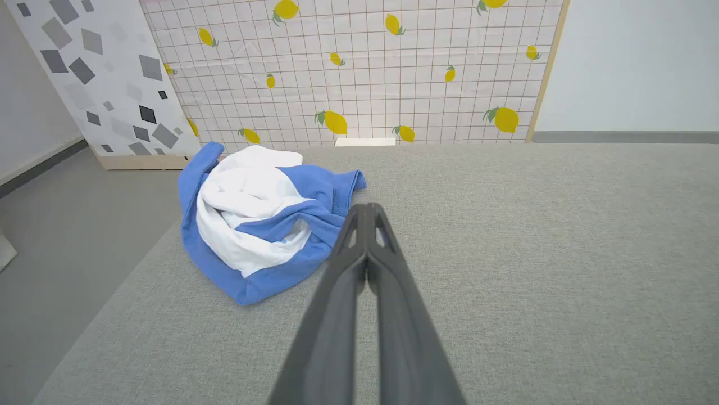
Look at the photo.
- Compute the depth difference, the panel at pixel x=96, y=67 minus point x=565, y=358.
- Approx. 75.3 cm
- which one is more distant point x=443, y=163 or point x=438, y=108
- Point x=438, y=108
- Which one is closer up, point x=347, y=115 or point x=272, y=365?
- Point x=272, y=365
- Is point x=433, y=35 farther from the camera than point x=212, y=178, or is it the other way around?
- Point x=433, y=35
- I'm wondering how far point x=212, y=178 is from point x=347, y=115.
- Approx. 74.7 cm
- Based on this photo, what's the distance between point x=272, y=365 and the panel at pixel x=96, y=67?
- Approx. 128.7 cm
